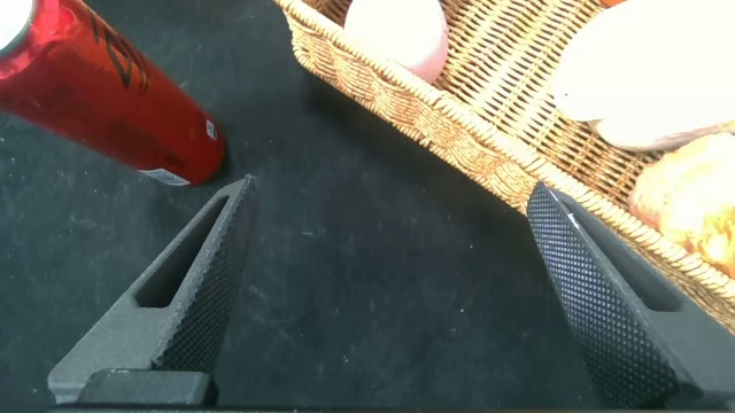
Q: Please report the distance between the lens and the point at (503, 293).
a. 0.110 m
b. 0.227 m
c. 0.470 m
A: b
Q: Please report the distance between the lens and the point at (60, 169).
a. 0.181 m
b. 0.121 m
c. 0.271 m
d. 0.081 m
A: c
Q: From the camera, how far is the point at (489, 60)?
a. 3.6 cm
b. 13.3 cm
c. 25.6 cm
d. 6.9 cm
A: c
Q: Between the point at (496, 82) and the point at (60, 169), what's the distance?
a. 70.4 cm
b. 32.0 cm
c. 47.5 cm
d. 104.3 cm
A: b
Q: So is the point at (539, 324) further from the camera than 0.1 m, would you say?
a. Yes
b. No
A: a
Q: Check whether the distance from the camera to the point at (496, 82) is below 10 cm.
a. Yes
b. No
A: b
